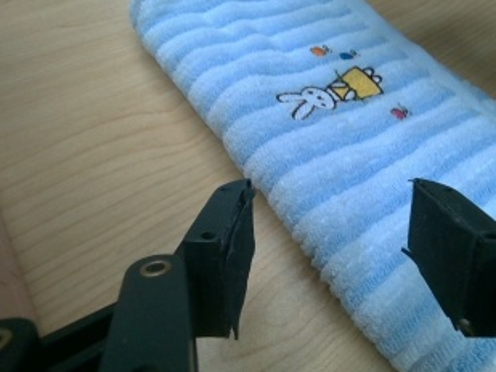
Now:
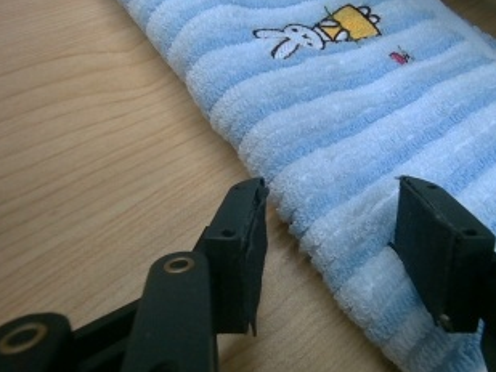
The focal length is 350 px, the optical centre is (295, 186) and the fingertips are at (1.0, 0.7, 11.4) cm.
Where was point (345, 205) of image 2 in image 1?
[356, 242]
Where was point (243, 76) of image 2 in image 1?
[269, 136]
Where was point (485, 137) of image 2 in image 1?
[471, 183]
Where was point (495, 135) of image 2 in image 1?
[479, 181]
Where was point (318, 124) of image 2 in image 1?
[333, 174]
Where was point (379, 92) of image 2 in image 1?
[382, 144]
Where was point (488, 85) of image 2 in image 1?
[474, 137]
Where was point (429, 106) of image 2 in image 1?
[424, 157]
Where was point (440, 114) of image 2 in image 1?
[433, 164]
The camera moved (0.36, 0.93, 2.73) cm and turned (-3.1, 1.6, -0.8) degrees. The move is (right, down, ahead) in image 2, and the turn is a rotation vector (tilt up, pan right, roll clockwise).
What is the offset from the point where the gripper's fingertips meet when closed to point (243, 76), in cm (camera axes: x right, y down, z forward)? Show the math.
Same point in image 1: (269, 136)
Lens distortion: small
Corrected for the turn = (269, 136) rotated by (3.1, -1.6, 0.8) degrees = (260, 116)
Shift in y = 116 - 76 = 40 px
Pixels from centre = 116 - 186 = -70 px
Depth = (focal length × move down - pixels from centre × move ahead) / shift = (350 × 0.93 - (-70) × 2.73) / 40 = (325.5 - (-191.1)) / 40 = 516.6 / 40 = 12.9 cm
Right of the camera = (x - centre x) × depth / focal length = (243 - 295) × 12.9 / 350 = -1.9 cm
Down from the camera = (y - centre y) × depth / focal length = (76 - 186) × 12.9 / 350 = -4.1 cm
From the fingertips = (right, down, depth) - fingertips = (-1.9, -4.1, 12.9) - (1.0, 0.7, 11.4) = (-2.9, -4.8, 1.5) cm
Would the fingertips close on that exact spot? no
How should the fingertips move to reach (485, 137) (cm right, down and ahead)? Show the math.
Same point in image 1: (471, 183)
Lens distortion: small
Corrected for the turn = (471, 183) rotated by (3.1, -1.6, 0.8) degrees = (459, 167)
Shift in y = 167 - 137 = 30 px
Pixels from centre = 167 - 186 = -19 px
Depth = (focal length × move down - pixels from centre × move ahead) / shift = (350 × 0.93 - (-19) × 2.73) / 30 = (325.5 - (-51.87)) / 30 = 377.37 / 30 = 12.6 cm
Right of the camera = (x - centre x) × depth / focal length = (485 - 295) × 12.6 / 350 = 6.8 cm
Down from the camera = (y - centre y) × depth / focal length = (137 - 186) × 12.6 / 350 = -1.8 cm
From the fingertips = (right, down, depth) - fingertips = (6.8, -1.8, 12.6) - (1.0, 0.7, 11.4) = (5.8, -2.5, 1.2) cm
Would the fingertips close on that exact spot? no
